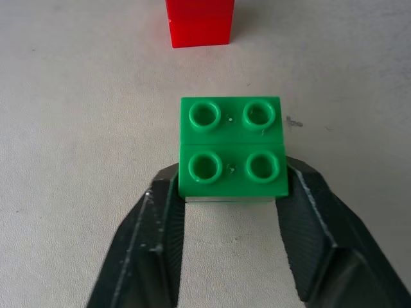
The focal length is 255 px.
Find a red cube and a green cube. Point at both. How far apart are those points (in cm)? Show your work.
Red cube: at (198, 22), depth ≈ 12.6 cm
Green cube: at (231, 144), depth ≈ 8.3 cm
Offset across the image ≈ 6.5 cm
Depth offset = 12.6 - 8.3 = 4.3 cm
Total distance = √(offset across the image² + depth offset²) = √(6.5² + 4.3²) = 7.8 cm
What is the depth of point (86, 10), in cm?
14.8
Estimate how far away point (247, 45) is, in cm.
13.9
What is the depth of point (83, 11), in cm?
14.7
